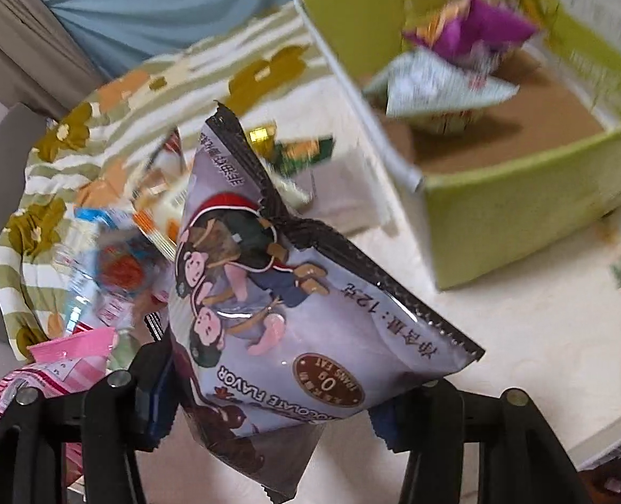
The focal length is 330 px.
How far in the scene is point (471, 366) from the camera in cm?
18.9

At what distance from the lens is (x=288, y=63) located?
72.6 centimetres

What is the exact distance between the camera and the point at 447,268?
190 mm

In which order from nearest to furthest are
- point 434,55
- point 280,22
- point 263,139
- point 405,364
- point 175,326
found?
point 405,364, point 175,326, point 434,55, point 263,139, point 280,22

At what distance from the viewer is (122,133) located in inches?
36.02

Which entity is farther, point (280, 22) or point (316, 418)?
point (280, 22)

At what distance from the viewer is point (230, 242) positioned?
0.086 m

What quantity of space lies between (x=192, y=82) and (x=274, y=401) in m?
1.032

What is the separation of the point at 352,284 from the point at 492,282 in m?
0.178

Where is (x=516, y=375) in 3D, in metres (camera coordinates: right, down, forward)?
(0.138, 0.082, 0.173)

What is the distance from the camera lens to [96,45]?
106.1 cm

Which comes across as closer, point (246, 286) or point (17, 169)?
point (246, 286)

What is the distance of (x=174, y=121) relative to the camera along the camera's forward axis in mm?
828

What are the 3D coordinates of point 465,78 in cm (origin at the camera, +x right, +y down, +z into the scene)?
(12.4, -13.0, 20.7)

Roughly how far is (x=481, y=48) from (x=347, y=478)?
1.175 feet

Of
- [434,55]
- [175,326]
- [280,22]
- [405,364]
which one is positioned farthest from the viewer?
[280,22]

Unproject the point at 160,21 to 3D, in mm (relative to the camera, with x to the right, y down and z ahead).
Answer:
(-650, -1046, 1090)

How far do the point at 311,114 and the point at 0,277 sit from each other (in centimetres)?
92.1

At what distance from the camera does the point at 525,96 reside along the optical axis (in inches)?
9.55

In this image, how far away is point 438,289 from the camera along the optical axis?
220mm

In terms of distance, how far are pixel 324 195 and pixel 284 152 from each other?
94mm

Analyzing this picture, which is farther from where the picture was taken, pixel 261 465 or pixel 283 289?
pixel 261 465

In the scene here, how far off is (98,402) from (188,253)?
2.00 inches
